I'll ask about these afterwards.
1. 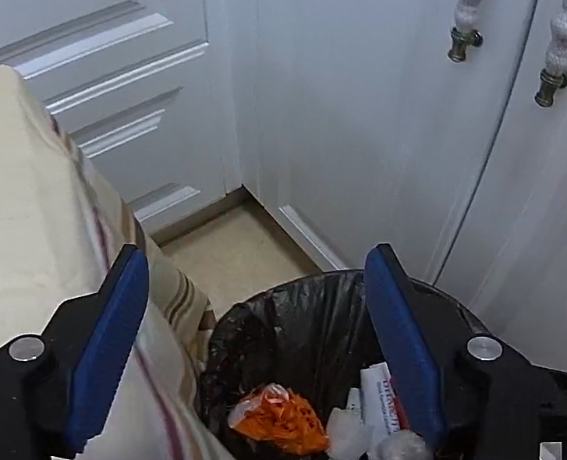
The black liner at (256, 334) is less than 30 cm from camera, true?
no
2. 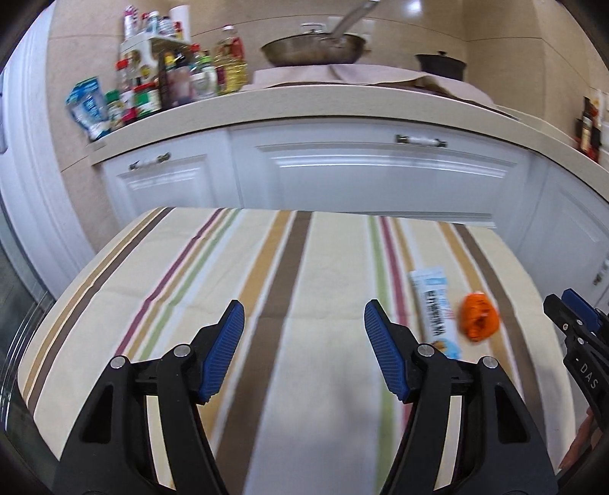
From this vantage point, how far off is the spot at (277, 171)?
47.5 cm
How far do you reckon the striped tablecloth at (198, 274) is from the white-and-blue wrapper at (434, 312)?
29.0 cm
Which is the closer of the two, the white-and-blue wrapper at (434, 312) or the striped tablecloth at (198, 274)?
the white-and-blue wrapper
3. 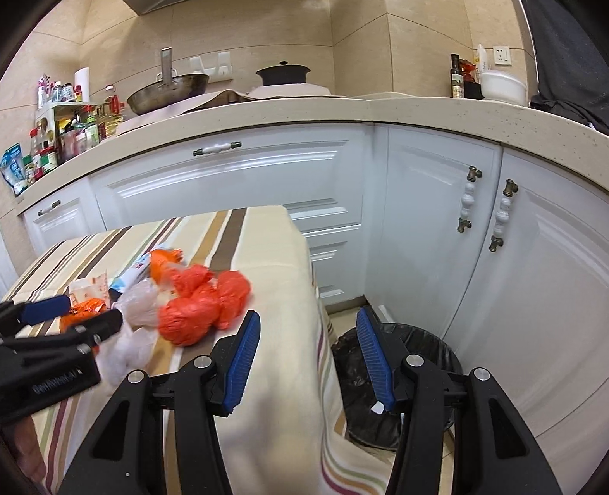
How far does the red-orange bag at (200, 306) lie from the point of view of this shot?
16.9 cm
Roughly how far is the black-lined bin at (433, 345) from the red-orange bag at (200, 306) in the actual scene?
44.8 cm
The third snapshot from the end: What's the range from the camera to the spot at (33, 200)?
21.9 cm
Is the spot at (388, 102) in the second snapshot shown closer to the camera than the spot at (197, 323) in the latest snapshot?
no
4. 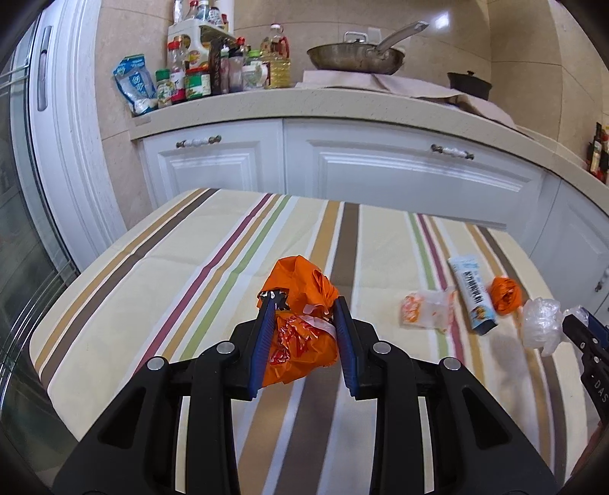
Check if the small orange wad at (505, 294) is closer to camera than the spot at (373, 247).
yes
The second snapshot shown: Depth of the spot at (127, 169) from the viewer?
43.3 cm
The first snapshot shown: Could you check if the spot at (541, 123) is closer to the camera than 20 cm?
no
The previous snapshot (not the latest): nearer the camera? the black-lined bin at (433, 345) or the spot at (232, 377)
the spot at (232, 377)
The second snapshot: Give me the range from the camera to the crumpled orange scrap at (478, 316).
17.7 cm
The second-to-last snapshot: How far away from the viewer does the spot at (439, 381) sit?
6.0 cm
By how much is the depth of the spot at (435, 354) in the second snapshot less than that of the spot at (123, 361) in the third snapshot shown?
5.9 cm
